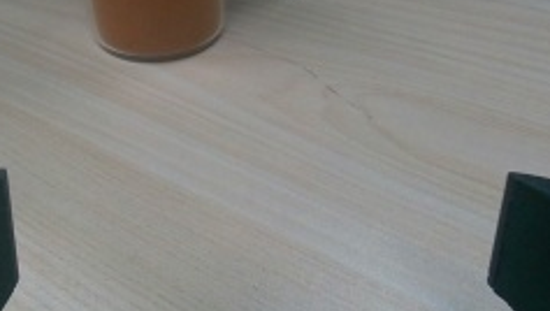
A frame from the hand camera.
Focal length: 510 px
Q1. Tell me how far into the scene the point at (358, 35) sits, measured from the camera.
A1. roughly 29.3 centimetres

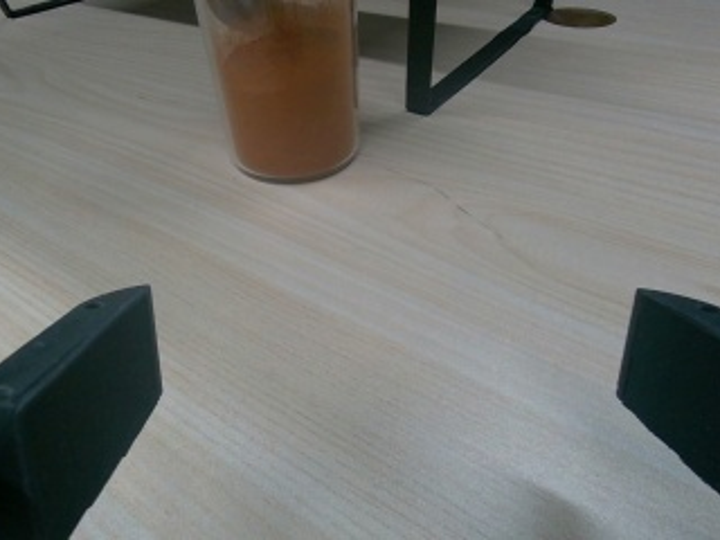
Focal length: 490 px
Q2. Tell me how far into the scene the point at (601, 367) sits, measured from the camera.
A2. roughly 17.6 centimetres

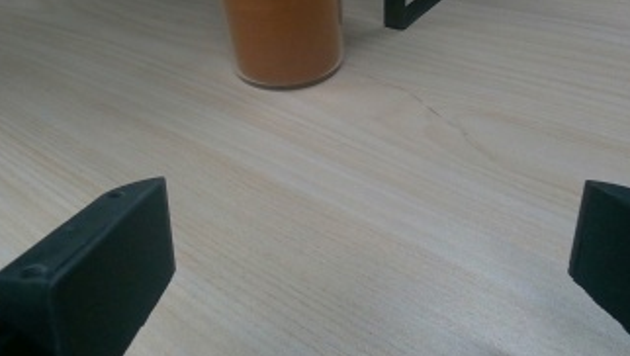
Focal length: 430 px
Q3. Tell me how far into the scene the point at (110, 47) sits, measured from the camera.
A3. roughly 35.2 centimetres

